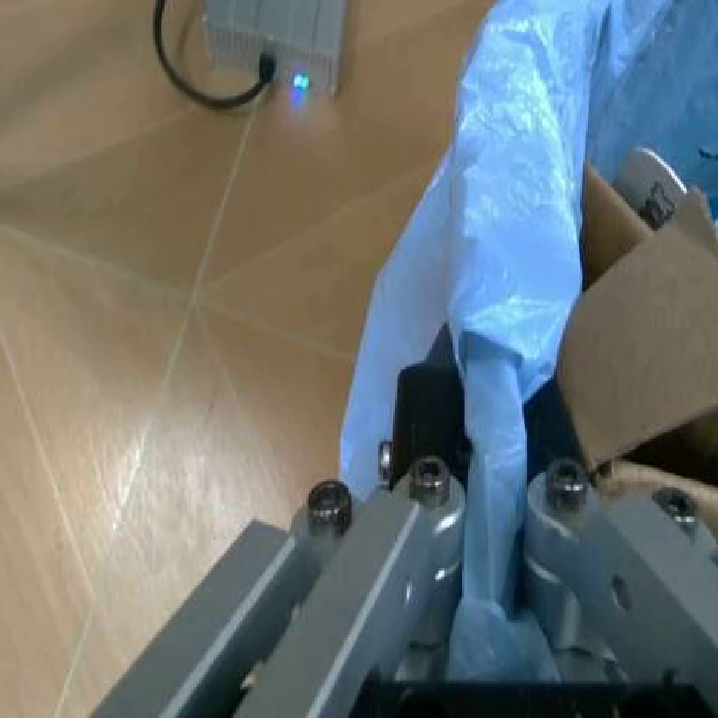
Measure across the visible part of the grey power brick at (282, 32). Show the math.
Actual size ≈ 13.3 cm
Edges: (206, 24), (341, 39)
Apparent size = √((341 − 206)² + (39 − 24)²) = 136 px
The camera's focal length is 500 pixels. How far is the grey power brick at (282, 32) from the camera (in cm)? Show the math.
Depth = focal length × actual size / apparent size = 500 × 13.3 / 136 = 48.9 cm
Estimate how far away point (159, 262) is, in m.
0.454
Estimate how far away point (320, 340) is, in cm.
47.6
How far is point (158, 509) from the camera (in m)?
0.407
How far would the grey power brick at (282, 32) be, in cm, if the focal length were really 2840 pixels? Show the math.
Depth = focal length × actual size / apparent size = 2840 × 13.3 / 136 = 277.7 cm
